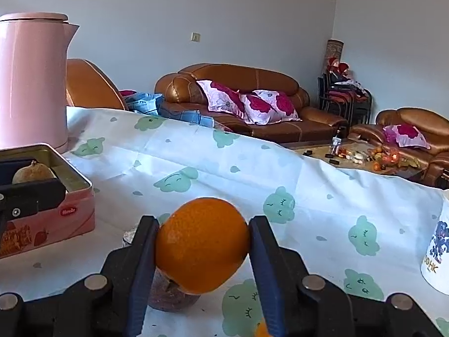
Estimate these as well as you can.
**Question:** Passing an item from the spot of the large orange located at (202, 243) to the spot of the brown fruit located at (34, 174), which image direction does it move: left or right? Answer in JSON.
**Answer:** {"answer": "left"}

**Question:** If pixel rows were numbered from the bottom of the photo upward, which of the dark purple fruit located at (171, 295) or the large orange located at (202, 243) would sit on a higher-numbered row? Answer in JSON.
**Answer:** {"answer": "the large orange"}

**Question:** Looking at a transparency of this image from the side where it reads correctly, is the tin located at (60, 216) to the right or left? Answer in JSON.
**Answer:** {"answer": "left"}

**Question:** Suppose a gust pushed the brown fruit located at (34, 174) leftward in the camera's view. Would that bring it nearer to the large orange located at (202, 243) side to side? Answer in JSON.
**Answer:** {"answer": "no"}

**Question:** If the large orange located at (202, 243) gets picked up only if it is not farther from the camera than the brown fruit located at (34, 174), does the large orange located at (202, 243) get picked up? Answer in JSON.
**Answer:** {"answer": "yes"}

**Question:** Is the horizontal gap from the tin located at (60, 216) to the left edge bigger than half the image width? Answer in JSON.
**Answer:** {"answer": "no"}

